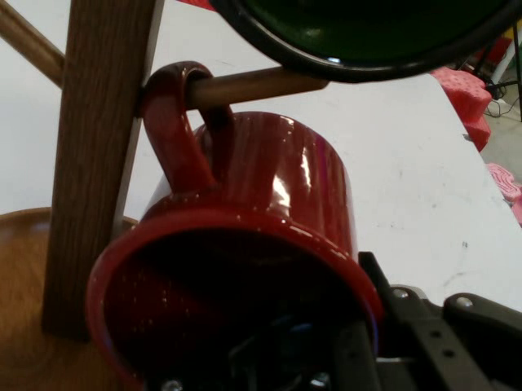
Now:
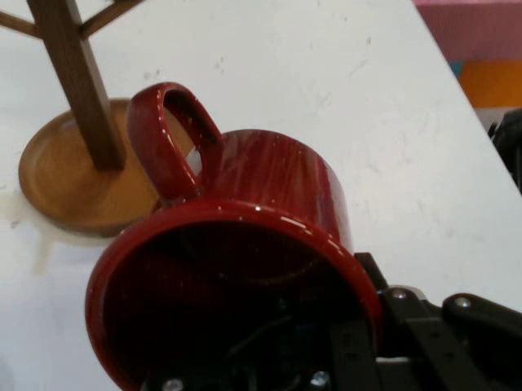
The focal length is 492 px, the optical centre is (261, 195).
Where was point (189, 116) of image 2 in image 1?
moved
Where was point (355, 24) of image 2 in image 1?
[446, 216]
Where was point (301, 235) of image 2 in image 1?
moved
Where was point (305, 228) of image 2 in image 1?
moved
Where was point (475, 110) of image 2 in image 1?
hidden
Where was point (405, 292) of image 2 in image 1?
on the gripper
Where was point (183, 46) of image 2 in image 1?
hidden
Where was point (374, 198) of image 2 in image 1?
out of view
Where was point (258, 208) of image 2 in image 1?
moved
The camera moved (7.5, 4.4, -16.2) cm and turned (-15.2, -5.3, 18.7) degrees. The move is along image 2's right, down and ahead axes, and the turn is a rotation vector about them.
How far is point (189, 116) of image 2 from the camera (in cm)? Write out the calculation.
Match in image 1: it moved, so can't triangulate
Depth by eye ~ 17.1 cm
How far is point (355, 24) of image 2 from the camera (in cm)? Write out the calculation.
Match in image 1: (446, 216)
Lens distortion: small
With the camera's turn undone = (446, 216) rotated by (15.2, 5.3, -18.7) degrees = (483, 10)
Shift in x = 483 - 355 = 128 px
Pixels from centre = 483 - 261 = 222 px
Depth = (focal length * move right - pixels from centre * move ahead) / shift = (492 * 7.5 - 222 * (-16.2)) / 128 = (3690 - (-3596.4)) / 128 = 7286.4 / 128 = 56.9 cm
